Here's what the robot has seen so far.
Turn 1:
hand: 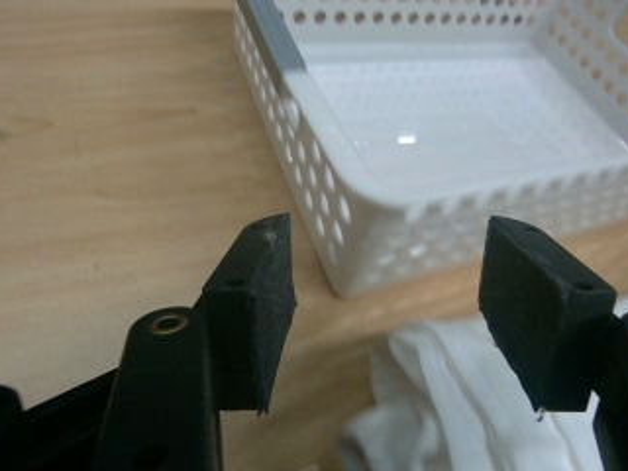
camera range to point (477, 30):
32.7 cm
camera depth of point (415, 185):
24.3 cm
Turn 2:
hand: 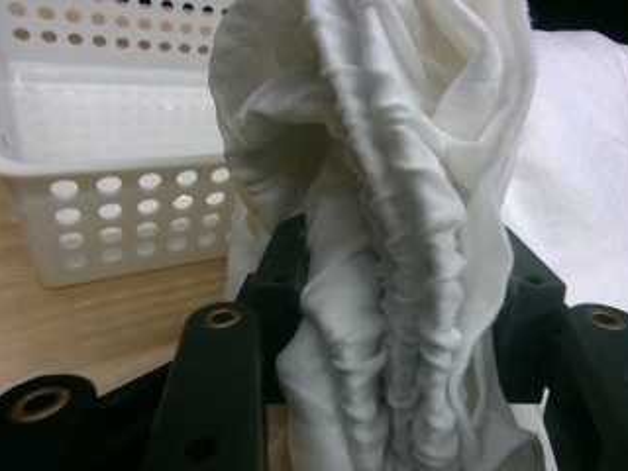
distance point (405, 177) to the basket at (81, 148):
26.2 cm
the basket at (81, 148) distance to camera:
27.4 cm
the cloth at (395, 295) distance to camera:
7.4 cm
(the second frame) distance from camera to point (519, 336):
7.3 cm
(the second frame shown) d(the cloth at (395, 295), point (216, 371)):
3.2 cm
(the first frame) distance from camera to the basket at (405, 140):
26.3 cm
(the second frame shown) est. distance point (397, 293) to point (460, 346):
1.4 cm
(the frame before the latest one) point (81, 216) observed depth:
19.8 cm
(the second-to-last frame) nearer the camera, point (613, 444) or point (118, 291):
point (613, 444)
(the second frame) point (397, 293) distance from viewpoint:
7.4 cm
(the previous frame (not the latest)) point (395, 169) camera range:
24.7 cm
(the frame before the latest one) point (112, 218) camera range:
20.0 cm
